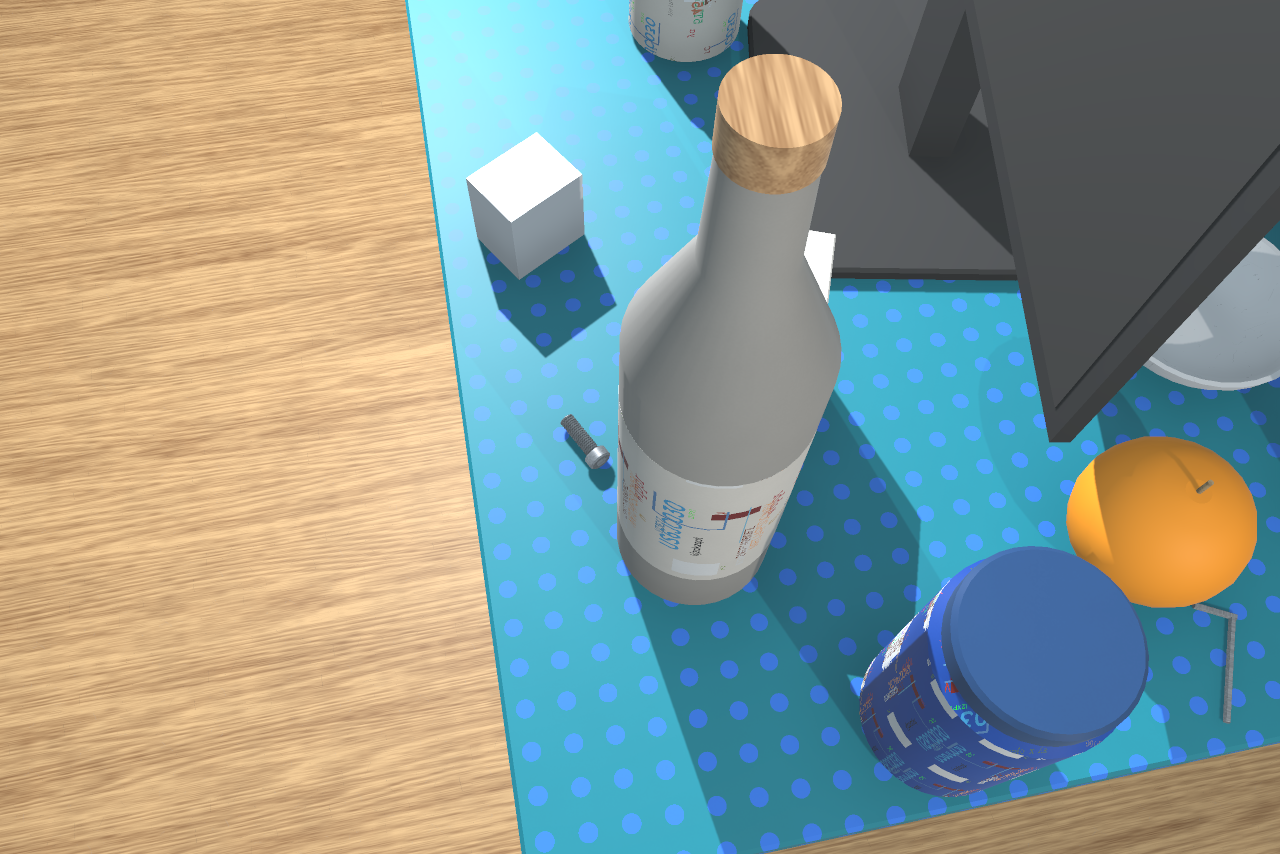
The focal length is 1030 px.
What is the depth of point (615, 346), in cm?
56.6
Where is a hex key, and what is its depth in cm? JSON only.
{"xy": [1228, 656], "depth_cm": 49.6}
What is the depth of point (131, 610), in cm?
133.1
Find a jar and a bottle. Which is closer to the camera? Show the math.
Jar: at (1005, 673), depth ≈ 35.0 cm
Bottle: at (730, 347), depth ≈ 31.1 cm
Compare the depths: 31.1 < 35.0
Answer: bottle
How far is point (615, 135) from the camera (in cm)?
63.1
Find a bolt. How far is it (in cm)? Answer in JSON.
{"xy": [585, 443], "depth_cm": 52.9}
